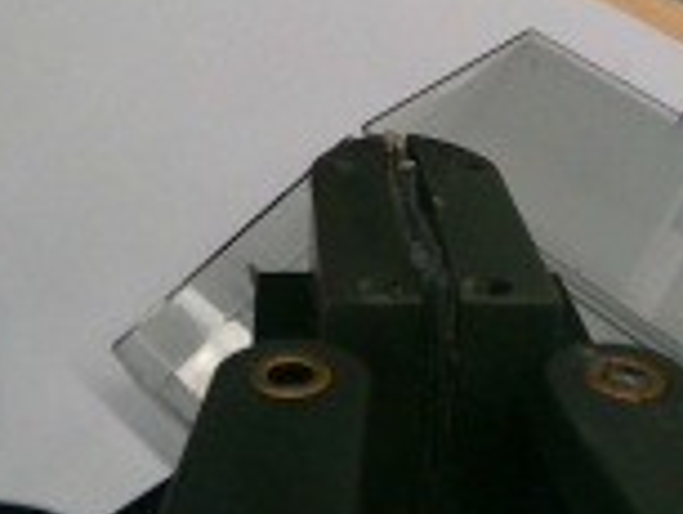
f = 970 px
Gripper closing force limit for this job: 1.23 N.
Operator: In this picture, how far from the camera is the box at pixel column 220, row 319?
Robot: 372 mm
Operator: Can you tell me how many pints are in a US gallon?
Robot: 8 pints
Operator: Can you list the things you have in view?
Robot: A dark gripper with brass-coloured rings, a clear plastic case and a pale surface.
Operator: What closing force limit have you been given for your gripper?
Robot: 1.23 N
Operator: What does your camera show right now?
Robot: A dark gripper with two brass-coloured rings is in front of a clear, flat plastic case lying on a pale surface.
